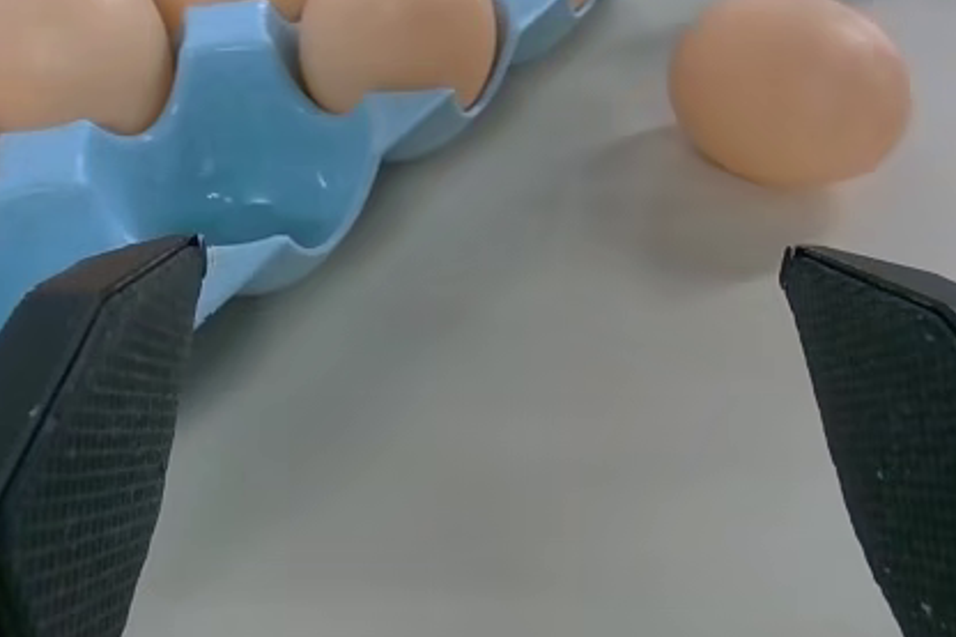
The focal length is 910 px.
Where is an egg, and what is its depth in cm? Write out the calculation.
Pixel: (787, 83)
Opposite edges: (669, 88), (908, 88)
Apparent span = 908 - 669 = 239 px
Actual span ≈ 4.4 cm
Depth = focal length × actual span / apparent span = 910 × 4.4 / 239 = 16.8 cm
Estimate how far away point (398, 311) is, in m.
0.167
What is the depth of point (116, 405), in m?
0.074
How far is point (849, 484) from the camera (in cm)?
9.0
